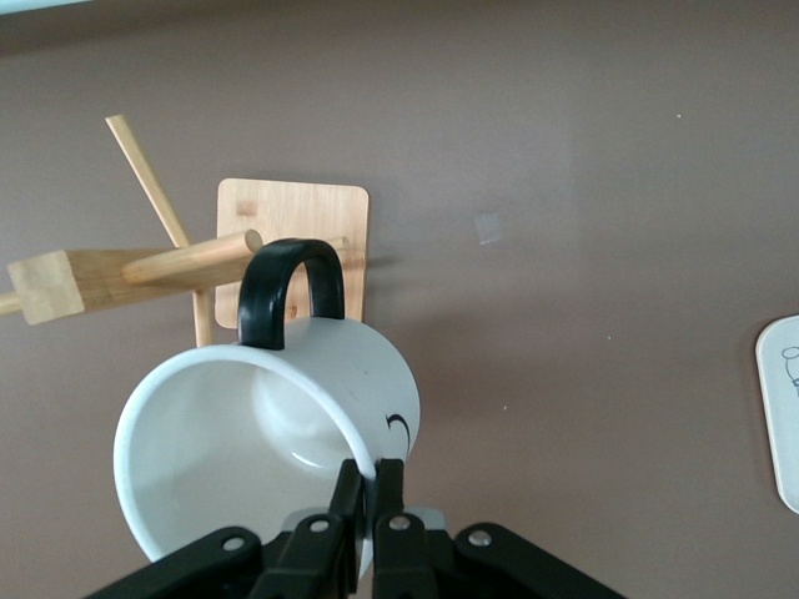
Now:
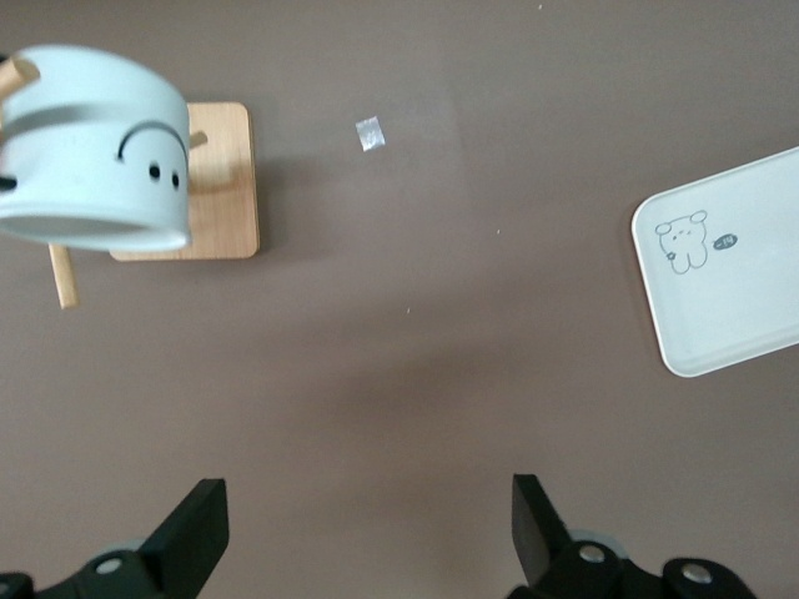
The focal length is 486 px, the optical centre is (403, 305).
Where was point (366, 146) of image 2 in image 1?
[483, 240]
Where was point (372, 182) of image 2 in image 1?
[484, 276]
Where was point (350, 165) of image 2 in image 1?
[464, 257]
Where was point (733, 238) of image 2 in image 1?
out of view
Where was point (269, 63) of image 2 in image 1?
[395, 149]
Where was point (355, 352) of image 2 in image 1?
[445, 444]
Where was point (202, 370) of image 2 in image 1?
hidden
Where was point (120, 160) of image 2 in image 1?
moved
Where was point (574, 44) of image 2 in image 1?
[713, 155]
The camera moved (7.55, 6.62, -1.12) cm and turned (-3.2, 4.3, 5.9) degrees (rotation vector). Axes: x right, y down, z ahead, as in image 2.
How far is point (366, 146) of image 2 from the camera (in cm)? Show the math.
Same point in image 1: (483, 240)
Lens distortion: small
Without the rotation = (483, 240) rotated by (3.2, -4.3, -5.9) degrees = (438, 207)
Shift in x = 438 - 366 = 72 px
Pixels from centre = 438 - 403 = 35 px
Depth = (focal length · move right - pixels from centre · move ahead) / shift = (486 · 7.55 - 35 · (-1.12)) / 72 = (3669.3 - (-39.2)) / 72 = 3708.5 / 72 = 51.5 cm
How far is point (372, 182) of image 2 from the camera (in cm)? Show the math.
Same point in image 1: (484, 276)
Lens distortion: small
Without the rotation = (484, 276) rotated by (3.2, -4.3, -5.9) degrees = (443, 243)
Shift in x = 443 - 372 = 71 px
Pixels from centre = 443 - 403 = 40 px
Depth = (focal length · move right - pixels from centre · move ahead) / shift = (486 · 7.55 - 40 · (-1.12)) / 71 = (3669.3 - (-44.8)) / 71 = 3714.1 / 71 = 52.3 cm
